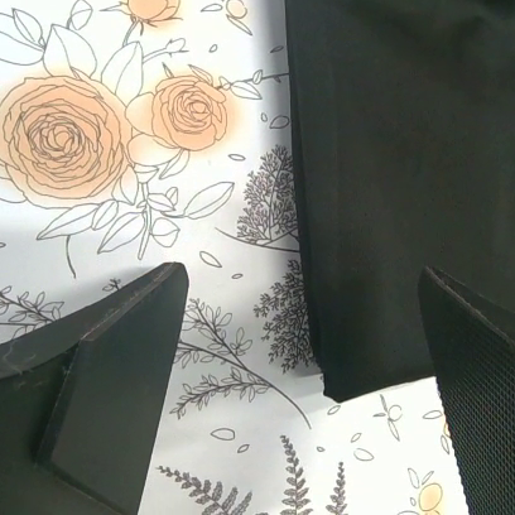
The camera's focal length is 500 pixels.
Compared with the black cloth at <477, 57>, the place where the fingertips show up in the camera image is lower.
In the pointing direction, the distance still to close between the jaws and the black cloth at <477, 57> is 11.0 centimeters.
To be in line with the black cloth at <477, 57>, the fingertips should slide 7.7 centimeters right.
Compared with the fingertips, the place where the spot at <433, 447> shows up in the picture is lower.
